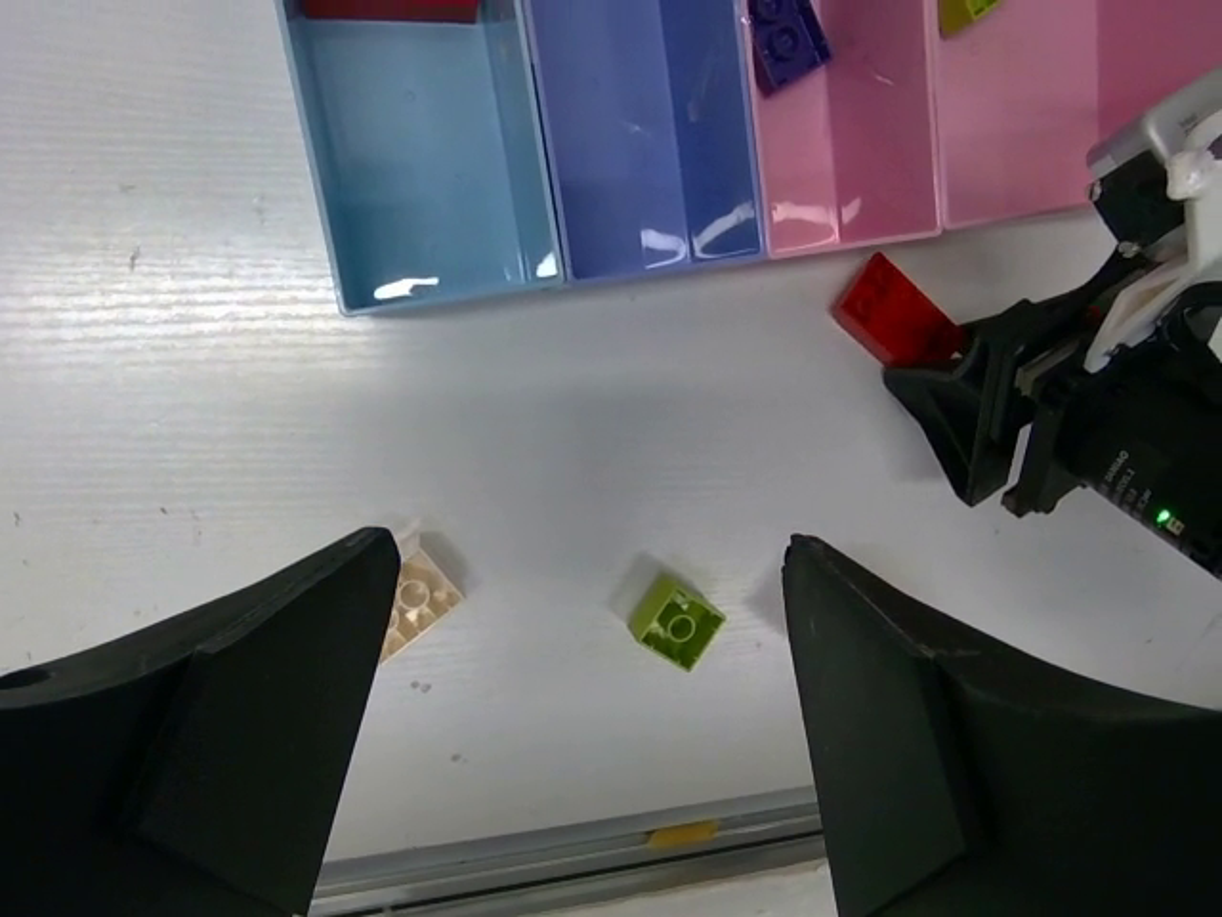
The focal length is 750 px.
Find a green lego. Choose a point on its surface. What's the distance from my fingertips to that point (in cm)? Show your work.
Where the fingertips would meet: pixel (580, 549), depth ≈ 14.9 cm
Green lego: pixel (676, 621), depth ≈ 35.2 cm
Forward = object depth − fingertip depth = 35.2 − 14.9 = 20.3 cm
Right of the fingertips ≈ 3.7 cm
Down from the fingertips ≈ 5.7 cm
Total distance = √(forward² + right² + down²) = √(20.3² + 3.7² + 5.7²) = 21.4 cm
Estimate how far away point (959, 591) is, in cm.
40.7
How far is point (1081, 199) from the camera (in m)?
0.378
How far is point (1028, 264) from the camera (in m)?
0.381
